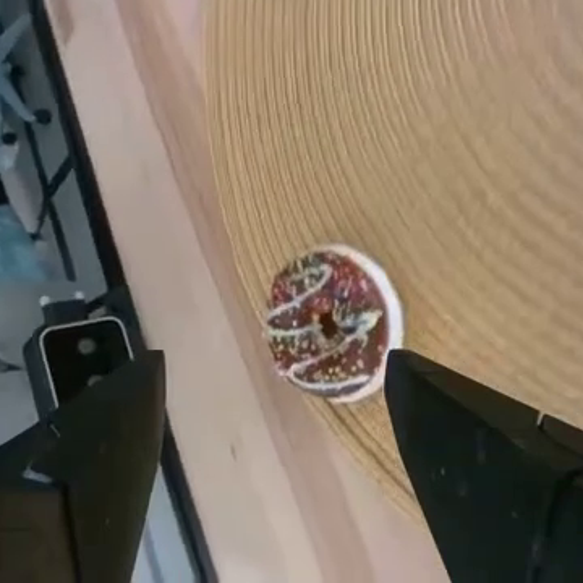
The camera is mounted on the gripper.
The white drizzled donut lies to the gripper's right.
The range from the camera to the white drizzled donut is 160 millimeters.
